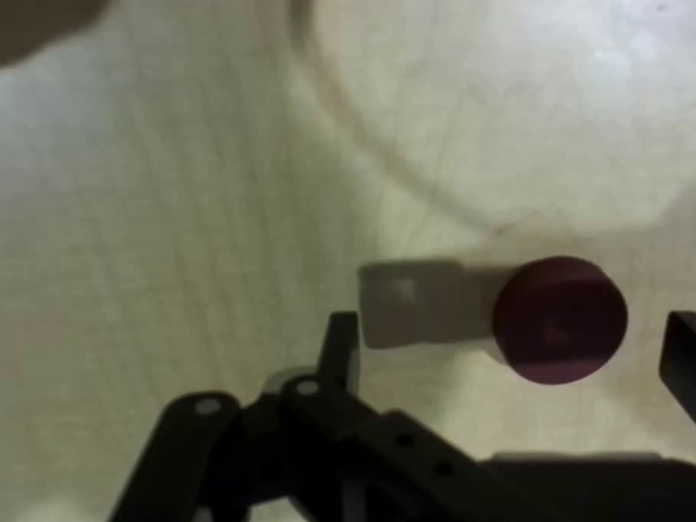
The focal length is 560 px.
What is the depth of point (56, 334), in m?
0.162
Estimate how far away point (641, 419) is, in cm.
20.4
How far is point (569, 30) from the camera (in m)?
0.144
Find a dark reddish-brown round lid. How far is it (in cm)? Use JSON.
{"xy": [561, 308], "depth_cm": 16.2}
